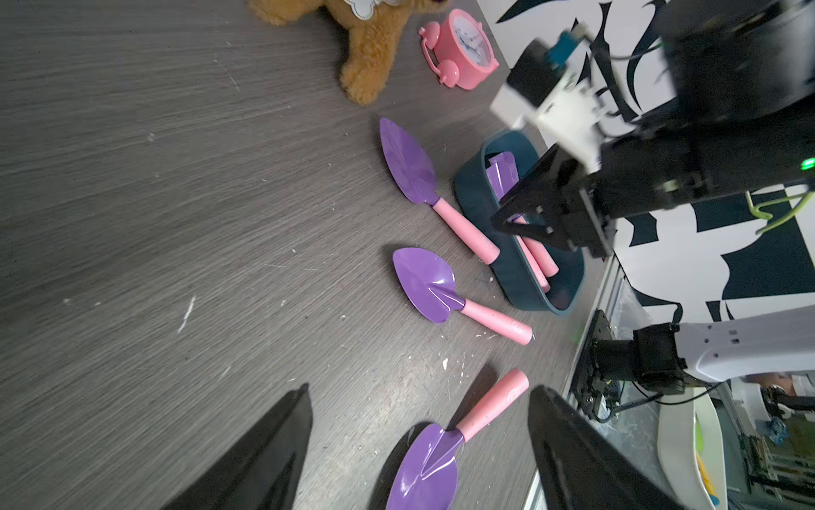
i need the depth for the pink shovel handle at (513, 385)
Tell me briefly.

Depth: 32.8 cm.

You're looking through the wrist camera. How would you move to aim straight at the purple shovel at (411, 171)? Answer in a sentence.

Slide 0.3 cm to the left and 0.7 cm up.

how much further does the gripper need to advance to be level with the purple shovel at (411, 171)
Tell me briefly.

Approx. 28.6 cm.

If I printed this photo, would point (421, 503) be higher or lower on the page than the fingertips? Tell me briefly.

Point (421, 503) is lower in the photo.

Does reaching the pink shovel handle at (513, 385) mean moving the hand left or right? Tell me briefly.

Right, no doubt.

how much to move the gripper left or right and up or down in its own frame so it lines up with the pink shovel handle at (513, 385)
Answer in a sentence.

In the gripper's own frame, pointing the fingers straight at the pink shovel handle at (513, 385) calls for a shift of 11.4 cm to the right and 19.4 cm down.

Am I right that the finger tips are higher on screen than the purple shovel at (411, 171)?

No.

